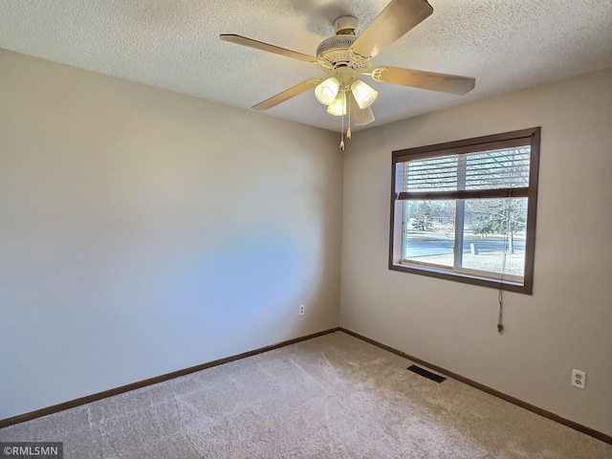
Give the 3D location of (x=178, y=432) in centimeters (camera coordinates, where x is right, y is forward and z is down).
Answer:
(-79, 211, 127)

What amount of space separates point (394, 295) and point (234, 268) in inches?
62.9

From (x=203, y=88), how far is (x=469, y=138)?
2.16m

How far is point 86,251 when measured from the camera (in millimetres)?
2369

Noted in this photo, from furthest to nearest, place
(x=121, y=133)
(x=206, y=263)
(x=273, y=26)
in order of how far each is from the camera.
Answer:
(x=206, y=263) → (x=121, y=133) → (x=273, y=26)

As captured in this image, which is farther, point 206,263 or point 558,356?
point 206,263

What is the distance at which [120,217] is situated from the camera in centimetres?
249

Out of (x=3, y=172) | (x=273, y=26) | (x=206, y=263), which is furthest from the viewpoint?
(x=206, y=263)

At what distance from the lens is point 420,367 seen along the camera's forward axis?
10.1ft

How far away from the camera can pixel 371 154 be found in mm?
3596

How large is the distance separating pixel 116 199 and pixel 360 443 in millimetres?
2320

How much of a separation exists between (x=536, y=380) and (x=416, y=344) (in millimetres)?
986

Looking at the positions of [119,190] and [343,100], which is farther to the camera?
[119,190]

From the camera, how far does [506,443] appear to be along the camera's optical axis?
2082mm

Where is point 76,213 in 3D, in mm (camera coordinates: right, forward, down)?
(-1571, 2318, -108)

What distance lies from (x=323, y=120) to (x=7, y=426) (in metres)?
3.33

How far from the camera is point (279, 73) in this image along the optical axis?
7.45 feet

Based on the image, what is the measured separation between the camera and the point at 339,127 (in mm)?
3645

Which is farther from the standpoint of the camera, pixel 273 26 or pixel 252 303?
pixel 252 303

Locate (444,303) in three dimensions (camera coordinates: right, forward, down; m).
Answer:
(1.21, 2.98, 0.65)

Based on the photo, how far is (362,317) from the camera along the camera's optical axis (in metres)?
3.74

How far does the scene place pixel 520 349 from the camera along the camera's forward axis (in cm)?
251

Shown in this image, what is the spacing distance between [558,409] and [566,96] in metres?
2.13
